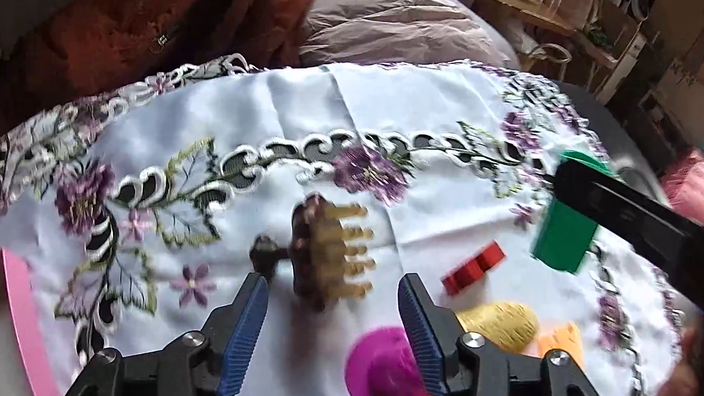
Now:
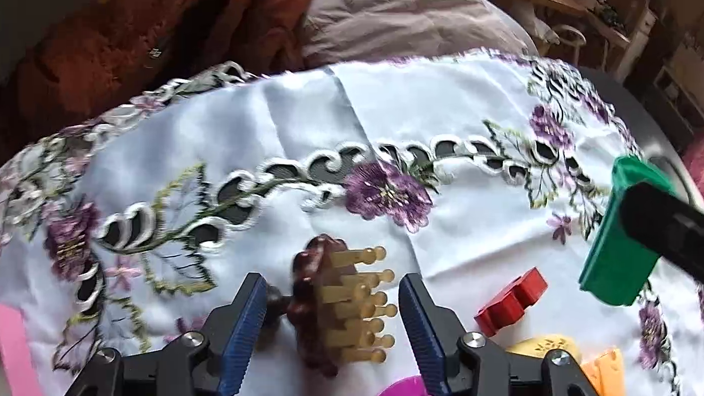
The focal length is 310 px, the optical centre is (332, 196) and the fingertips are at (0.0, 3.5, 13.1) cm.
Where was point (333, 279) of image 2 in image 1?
[325, 228]
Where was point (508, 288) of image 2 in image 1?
[471, 257]
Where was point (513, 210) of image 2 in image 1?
[480, 197]
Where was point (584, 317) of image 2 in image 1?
[542, 293]
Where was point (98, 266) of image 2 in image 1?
[110, 220]
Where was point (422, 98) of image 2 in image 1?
[406, 98]
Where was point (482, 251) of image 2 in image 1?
[450, 227]
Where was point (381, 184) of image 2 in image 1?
[365, 165]
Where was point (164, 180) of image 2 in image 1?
[176, 149]
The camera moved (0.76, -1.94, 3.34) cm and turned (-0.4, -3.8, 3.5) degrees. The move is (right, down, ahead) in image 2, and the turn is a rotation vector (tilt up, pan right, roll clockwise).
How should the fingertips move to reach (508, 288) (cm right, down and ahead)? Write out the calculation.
Same point in image 1: (471, 257)
Lens distortion: too large to triangulate
Depth: about 15.2 cm
Right of the camera: about 10.1 cm
Down from the camera: about 5.2 cm
From the fingertips = (right, down, depth) - fingertips = (10.1, 5.2, 15.2) - (0.0, 3.5, 13.1) = (10.1, 1.7, 2.1) cm
Is that point where the fingertips would close? no
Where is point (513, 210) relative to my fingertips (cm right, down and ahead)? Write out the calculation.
Same point in image 1: (480, 197)
Lens distortion: too large to triangulate
Depth: about 20.0 cm
Right of the camera: about 13.3 cm
Down from the camera: about 1.0 cm
From the fingertips = (right, down, depth) - fingertips = (13.3, 1.0, 20.0) - (0.0, 3.5, 13.1) = (13.3, -2.5, 6.9) cm
Is that point where the fingertips would close? no
